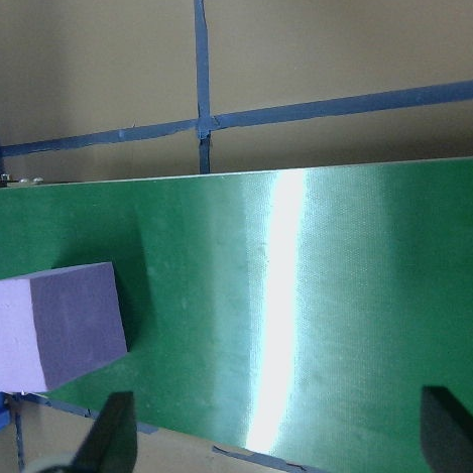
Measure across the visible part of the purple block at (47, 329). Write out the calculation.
Real size ~ 6.2 cm
Opposite edges: (38, 272), (58, 388)
Size in pixels = sqrt((58 - 38)**2 + (388 - 272)**2) = 118 px
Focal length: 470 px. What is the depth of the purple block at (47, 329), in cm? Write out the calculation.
Depth = focal length * real size / size in pixels = 470 * 6.2 / 118 = 24.7 cm
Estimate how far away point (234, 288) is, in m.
0.249
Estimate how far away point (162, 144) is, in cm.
34.5
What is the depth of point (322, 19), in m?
0.279
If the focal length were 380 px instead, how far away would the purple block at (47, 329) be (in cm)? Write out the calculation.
Depth = focal length * real size / size in pixels = 380 * 6.2 / 118 = 20.0 cm
